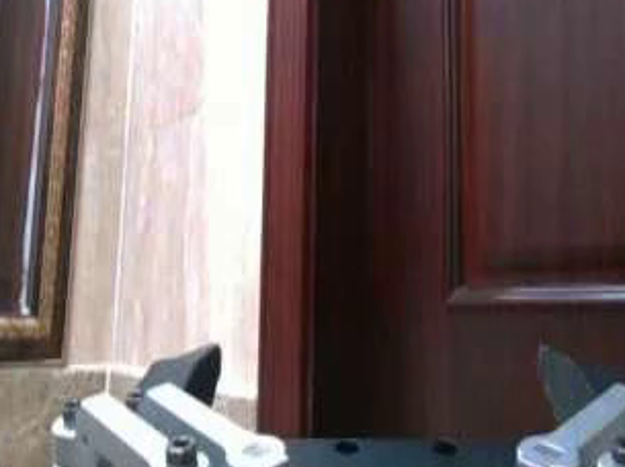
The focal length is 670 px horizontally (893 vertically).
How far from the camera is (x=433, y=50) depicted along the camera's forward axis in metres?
0.808

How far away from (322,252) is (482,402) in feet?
0.723

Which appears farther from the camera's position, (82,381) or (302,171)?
(82,381)

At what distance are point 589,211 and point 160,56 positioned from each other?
688 mm

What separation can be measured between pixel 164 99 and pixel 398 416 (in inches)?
20.38

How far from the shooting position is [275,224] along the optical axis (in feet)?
2.665

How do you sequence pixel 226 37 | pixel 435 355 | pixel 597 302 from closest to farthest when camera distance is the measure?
pixel 597 302 → pixel 435 355 → pixel 226 37

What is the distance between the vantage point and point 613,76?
645 millimetres

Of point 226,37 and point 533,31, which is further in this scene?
point 226,37

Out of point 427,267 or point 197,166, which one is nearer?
point 427,267

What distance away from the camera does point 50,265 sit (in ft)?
3.347

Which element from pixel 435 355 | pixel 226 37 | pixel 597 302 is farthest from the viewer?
pixel 226 37

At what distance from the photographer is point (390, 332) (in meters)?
0.821

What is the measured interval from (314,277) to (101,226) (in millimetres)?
450

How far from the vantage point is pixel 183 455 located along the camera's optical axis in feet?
0.449

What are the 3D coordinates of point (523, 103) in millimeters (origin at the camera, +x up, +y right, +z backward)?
(106, 233, -715)

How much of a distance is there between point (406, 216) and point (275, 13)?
0.253 m

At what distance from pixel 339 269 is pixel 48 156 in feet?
1.578

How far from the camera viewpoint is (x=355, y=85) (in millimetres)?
851

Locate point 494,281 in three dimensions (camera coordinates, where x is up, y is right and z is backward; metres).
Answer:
(-0.039, 0.201, -0.728)

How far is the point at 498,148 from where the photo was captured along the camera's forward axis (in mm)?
732

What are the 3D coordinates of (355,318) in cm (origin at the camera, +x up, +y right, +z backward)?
(-7.6, 5.6, -82.8)

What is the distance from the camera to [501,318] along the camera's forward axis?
0.718 metres
